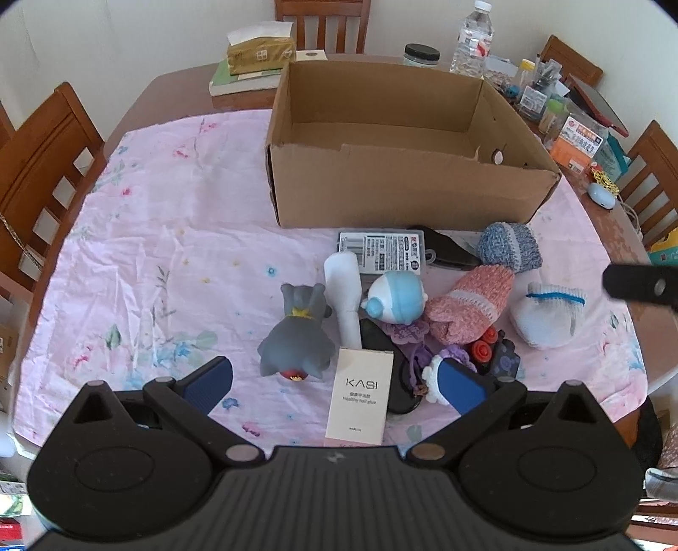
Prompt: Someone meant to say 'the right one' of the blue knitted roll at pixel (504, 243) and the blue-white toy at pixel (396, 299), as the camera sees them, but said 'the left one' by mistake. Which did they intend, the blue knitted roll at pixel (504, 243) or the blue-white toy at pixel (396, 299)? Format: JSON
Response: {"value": "the blue knitted roll"}

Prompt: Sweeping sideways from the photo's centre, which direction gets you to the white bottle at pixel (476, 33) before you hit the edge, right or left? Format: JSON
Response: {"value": "right"}

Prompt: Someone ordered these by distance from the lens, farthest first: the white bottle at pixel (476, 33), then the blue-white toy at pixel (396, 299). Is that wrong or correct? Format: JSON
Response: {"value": "correct"}

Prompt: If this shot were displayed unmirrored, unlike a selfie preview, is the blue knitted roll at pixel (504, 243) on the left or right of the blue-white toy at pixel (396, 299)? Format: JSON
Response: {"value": "right"}

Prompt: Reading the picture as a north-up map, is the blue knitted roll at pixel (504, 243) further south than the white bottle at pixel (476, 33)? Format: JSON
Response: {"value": "yes"}

